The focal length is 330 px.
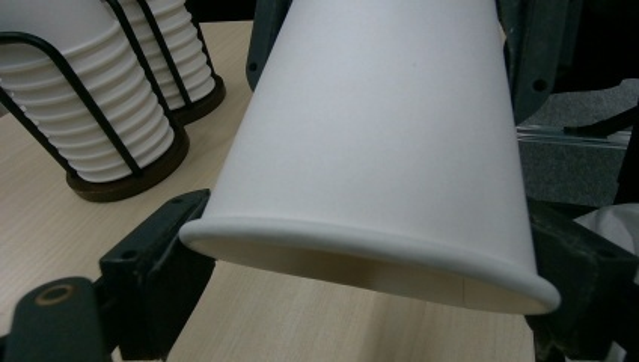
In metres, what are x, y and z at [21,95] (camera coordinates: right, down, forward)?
(-0.197, -0.057, 0.215)

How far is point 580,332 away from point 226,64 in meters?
0.44

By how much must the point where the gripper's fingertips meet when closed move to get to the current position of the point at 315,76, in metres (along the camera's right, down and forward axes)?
(-0.010, -0.027, -0.052)

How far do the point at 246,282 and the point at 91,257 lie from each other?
119mm

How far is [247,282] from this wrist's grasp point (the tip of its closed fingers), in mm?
110

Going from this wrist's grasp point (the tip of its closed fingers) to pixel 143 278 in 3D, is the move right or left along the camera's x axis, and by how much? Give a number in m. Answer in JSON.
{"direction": "left", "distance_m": 0.044}

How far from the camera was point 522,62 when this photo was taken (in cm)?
9.0

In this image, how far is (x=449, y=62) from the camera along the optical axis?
0.198 feet

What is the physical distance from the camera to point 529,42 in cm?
8.6

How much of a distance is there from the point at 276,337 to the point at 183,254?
115mm

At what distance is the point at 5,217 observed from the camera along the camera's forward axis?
268 millimetres

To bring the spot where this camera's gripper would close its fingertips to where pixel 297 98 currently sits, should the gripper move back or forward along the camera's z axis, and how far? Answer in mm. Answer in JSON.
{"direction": "back", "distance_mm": 53}

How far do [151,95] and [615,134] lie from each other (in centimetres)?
132.2

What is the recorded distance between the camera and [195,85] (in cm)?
32.6

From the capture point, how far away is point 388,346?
0.522ft

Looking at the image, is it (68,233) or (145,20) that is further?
(145,20)

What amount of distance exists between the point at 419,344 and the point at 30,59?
0.27 m

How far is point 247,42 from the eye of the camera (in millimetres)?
466

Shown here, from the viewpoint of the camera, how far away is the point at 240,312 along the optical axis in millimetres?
182

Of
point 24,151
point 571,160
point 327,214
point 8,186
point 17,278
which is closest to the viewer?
point 327,214

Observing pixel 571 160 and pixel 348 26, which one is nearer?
pixel 348 26

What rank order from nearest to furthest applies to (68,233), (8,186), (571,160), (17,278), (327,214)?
(327,214)
(17,278)
(68,233)
(8,186)
(571,160)

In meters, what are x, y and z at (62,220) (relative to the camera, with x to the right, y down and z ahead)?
(-0.203, 0.031, 0.255)

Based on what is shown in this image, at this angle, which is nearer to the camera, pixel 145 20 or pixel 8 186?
pixel 145 20

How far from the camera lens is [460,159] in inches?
2.06

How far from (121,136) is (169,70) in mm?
90

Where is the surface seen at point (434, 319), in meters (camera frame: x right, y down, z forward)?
(0.058, 0.070, 0.165)
